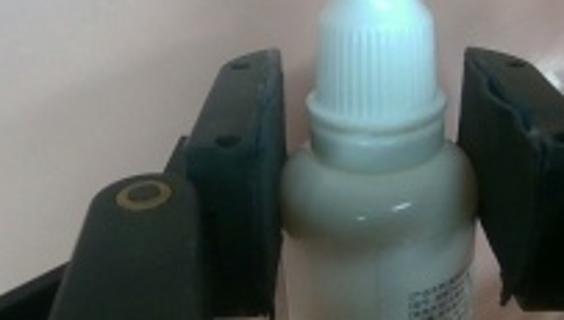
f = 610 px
> Between the spot at (526, 45) and the spot at (515, 246), which is at greater depth?
the spot at (526, 45)
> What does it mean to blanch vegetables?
Boil briefly, then chill in ice water
> Could you check if the spot at (368, 285) is closer to the camera than 4 cm?
no
> What's the camera's distance to the small dropper bottle at pixel (379, 265)?
approx. 9.0 cm
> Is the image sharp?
No, it is rather soft and blurry, so the small print can't be read clearly.
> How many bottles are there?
Just one
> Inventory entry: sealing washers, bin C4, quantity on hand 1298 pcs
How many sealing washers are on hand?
1298 pcs
> distance camera the spot at (387, 288)
approx. 9.1 cm
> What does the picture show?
A pale plastic bottle with a ribbed white cap sits between two dark gripper jaws against a pinkish background.
